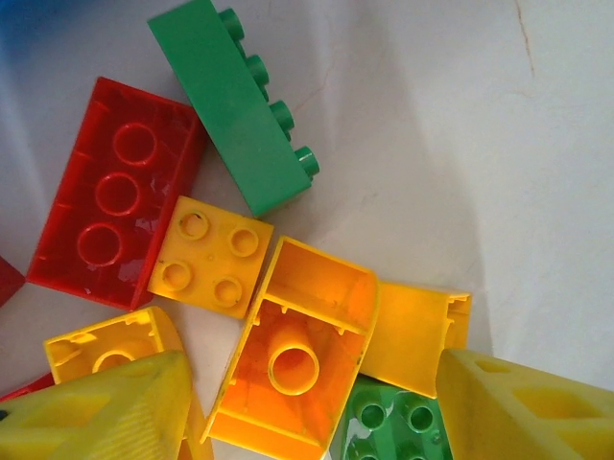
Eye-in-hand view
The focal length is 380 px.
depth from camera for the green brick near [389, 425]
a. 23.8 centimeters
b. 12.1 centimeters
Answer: b.
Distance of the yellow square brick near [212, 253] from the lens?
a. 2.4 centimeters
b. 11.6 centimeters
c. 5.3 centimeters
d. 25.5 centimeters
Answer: b.
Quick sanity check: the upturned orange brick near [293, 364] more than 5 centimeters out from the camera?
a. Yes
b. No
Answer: a.
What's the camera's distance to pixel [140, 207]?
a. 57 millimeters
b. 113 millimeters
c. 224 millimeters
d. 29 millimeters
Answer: b.
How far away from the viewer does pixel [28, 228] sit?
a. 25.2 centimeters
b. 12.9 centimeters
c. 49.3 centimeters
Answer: b.
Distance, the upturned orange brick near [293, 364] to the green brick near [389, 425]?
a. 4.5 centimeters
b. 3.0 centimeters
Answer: a.
